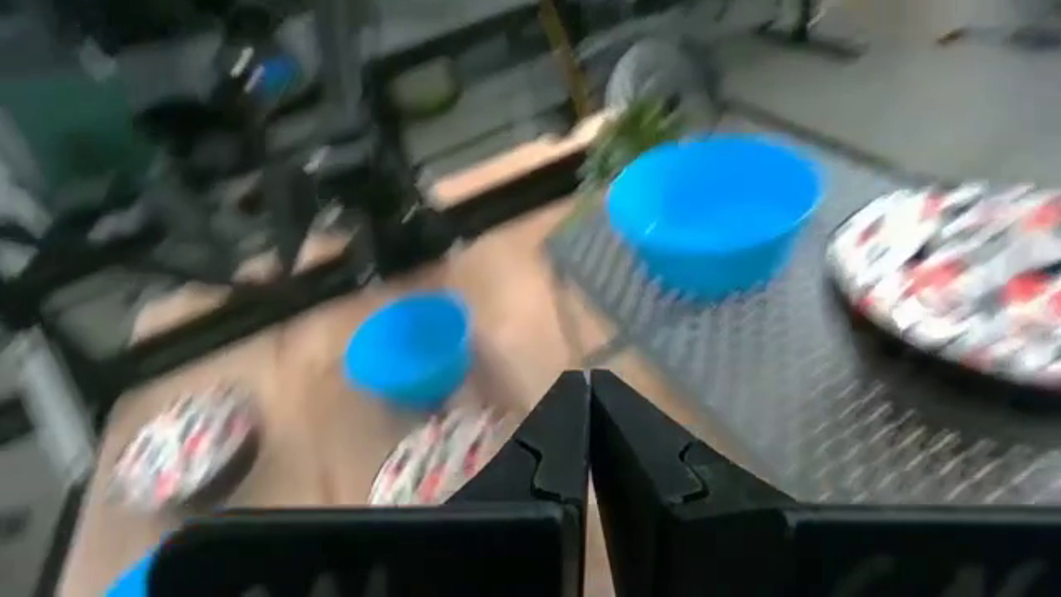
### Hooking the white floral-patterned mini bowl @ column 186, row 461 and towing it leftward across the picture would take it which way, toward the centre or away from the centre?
away from the centre

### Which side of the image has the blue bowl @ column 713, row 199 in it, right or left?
right

